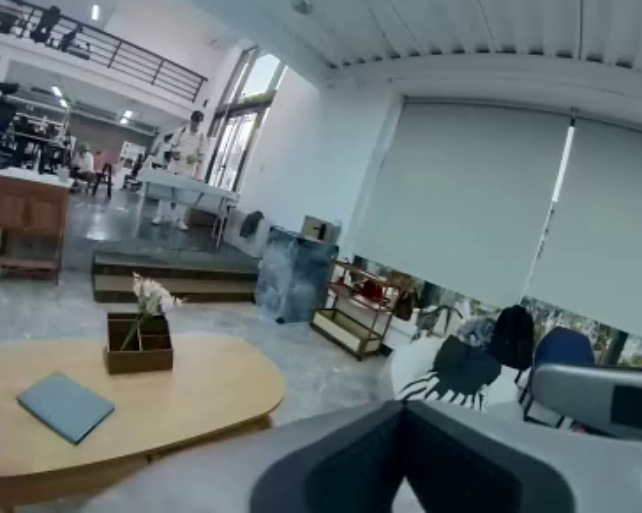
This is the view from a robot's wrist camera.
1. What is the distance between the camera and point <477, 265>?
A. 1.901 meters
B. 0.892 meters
A. 1.901 meters
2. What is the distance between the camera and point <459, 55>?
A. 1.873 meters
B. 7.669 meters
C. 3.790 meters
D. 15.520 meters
A. 1.873 meters
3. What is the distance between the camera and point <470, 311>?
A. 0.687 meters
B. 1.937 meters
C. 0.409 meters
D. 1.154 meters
B. 1.937 meters
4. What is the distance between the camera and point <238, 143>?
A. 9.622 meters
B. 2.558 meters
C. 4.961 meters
C. 4.961 meters
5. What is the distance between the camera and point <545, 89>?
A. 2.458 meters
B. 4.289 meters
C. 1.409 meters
C. 1.409 meters
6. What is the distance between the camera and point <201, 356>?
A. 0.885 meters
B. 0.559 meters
A. 0.885 meters
